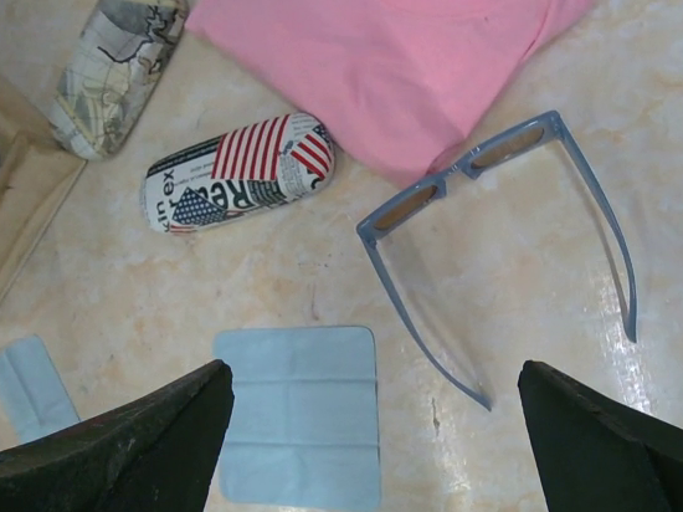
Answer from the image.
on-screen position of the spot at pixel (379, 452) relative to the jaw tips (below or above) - Below
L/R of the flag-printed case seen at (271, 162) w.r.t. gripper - Left
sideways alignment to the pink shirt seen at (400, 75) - 11 mm right
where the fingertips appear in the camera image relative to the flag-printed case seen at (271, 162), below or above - Below
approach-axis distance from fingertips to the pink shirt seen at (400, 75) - 252 mm
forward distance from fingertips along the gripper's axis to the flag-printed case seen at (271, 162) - 213 mm
